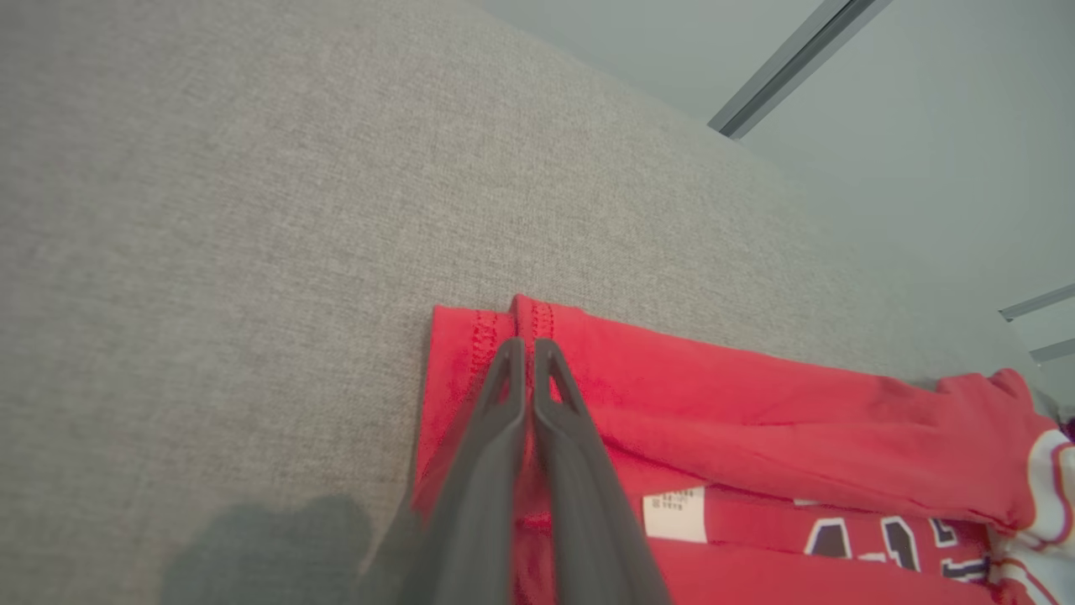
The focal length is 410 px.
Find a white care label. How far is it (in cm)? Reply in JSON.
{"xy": [673, 511], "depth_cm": 13.2}
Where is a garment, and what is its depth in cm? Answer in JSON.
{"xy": [785, 434], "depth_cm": 15.5}
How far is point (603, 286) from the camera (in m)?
0.17
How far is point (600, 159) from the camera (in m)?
0.21
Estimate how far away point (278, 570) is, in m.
0.09
